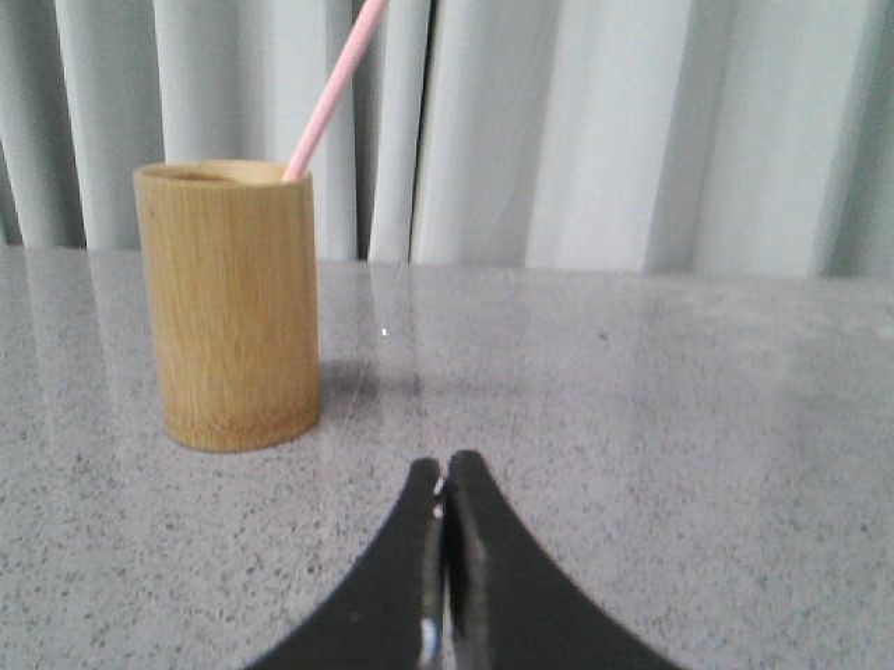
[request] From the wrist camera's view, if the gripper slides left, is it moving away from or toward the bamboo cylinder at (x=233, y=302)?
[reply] toward
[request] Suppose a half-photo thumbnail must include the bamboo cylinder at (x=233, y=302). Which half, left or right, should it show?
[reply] left
